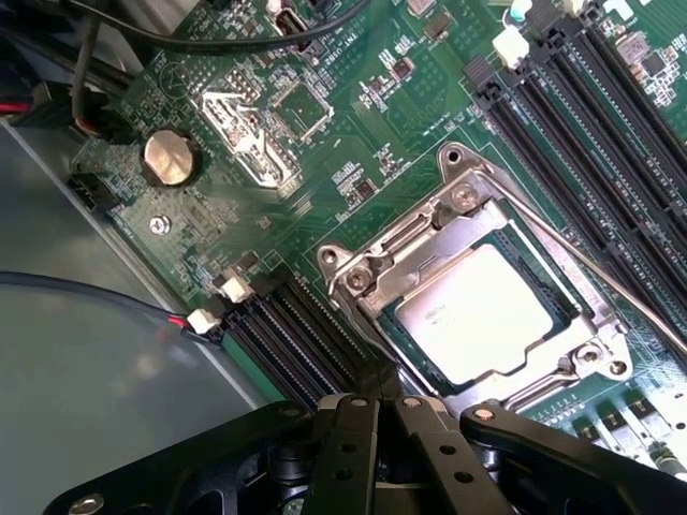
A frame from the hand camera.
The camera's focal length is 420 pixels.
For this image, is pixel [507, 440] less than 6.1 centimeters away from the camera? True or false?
False

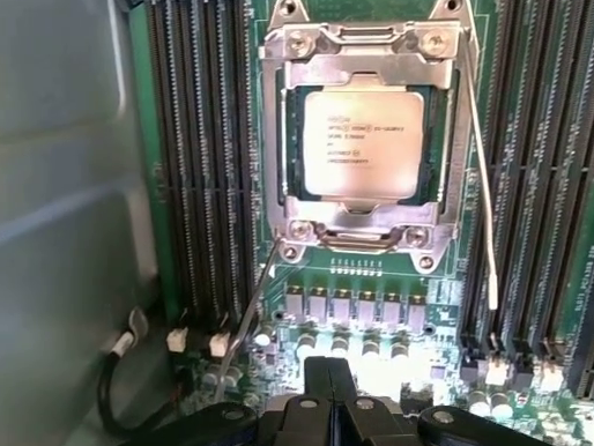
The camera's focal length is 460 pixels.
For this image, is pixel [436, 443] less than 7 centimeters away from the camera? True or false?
False

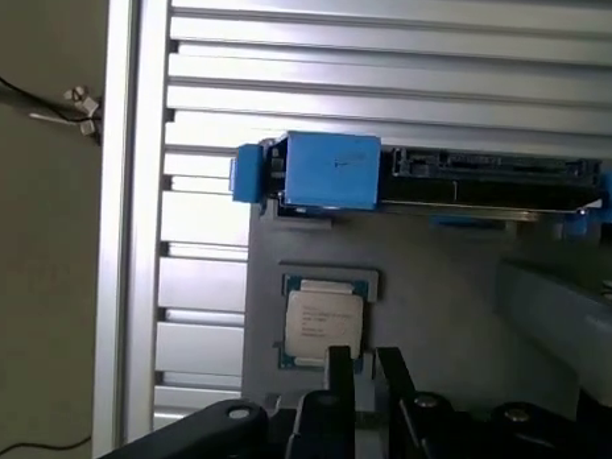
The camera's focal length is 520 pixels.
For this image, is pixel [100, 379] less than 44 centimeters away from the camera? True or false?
True

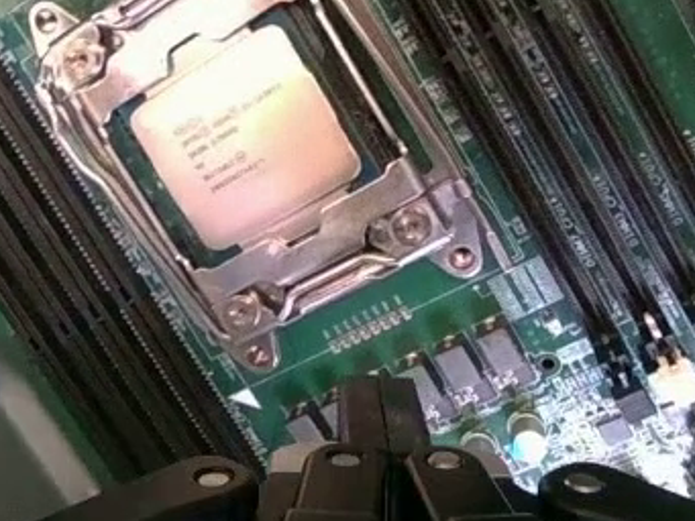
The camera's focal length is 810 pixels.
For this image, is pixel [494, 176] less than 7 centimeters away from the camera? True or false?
False

